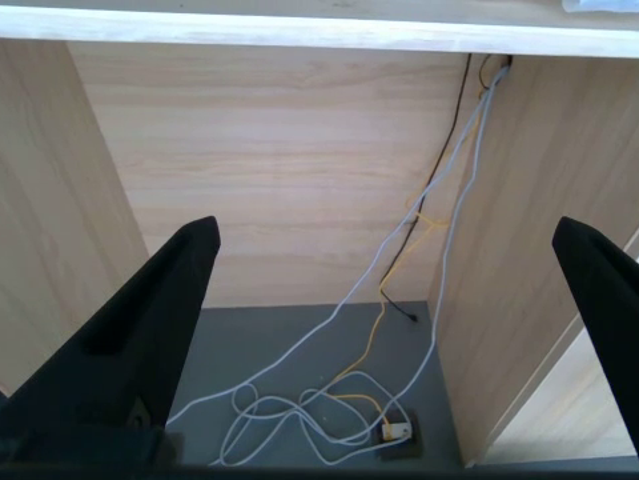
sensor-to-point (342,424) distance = 42 in
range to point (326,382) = 45 in
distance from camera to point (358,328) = 48 in
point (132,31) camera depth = 11 in
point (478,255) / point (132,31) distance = 30 in
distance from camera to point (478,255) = 35 in
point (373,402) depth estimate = 43 in
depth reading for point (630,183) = 19 in
